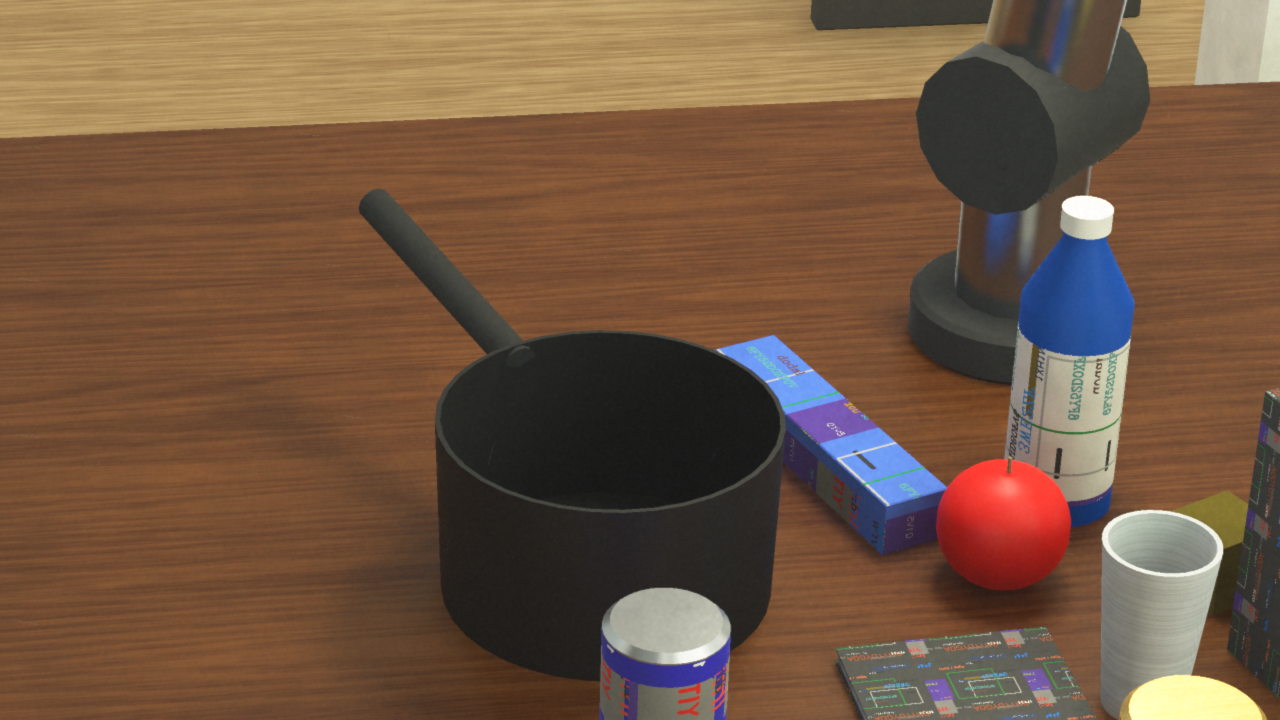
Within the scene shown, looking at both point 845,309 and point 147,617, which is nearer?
point 147,617

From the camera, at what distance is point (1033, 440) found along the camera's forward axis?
1901 millimetres

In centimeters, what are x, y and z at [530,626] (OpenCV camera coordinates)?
(-6.1, 14.9, 176.4)

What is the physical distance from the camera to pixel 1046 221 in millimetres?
2038

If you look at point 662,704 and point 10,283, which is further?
point 10,283

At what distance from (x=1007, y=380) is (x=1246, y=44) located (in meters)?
1.20

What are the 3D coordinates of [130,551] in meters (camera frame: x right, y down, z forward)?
(-0.302, 0.114, 1.873)

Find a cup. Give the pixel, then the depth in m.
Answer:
[1153,598], 1.698 m

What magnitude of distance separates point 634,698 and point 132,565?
15.55 inches

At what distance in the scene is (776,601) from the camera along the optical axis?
1.85 meters

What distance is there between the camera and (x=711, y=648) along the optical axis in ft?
5.24

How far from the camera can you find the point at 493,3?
4.14m

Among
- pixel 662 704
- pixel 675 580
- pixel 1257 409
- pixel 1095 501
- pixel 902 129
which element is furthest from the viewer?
pixel 902 129

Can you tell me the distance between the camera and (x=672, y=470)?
191.8cm

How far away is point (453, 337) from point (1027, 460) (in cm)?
41.4

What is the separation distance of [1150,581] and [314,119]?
7.461ft

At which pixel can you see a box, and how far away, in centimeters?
(845,452), 192.3 centimeters

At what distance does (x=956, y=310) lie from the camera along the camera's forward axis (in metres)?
2.08

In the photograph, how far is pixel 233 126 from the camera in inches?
149.78
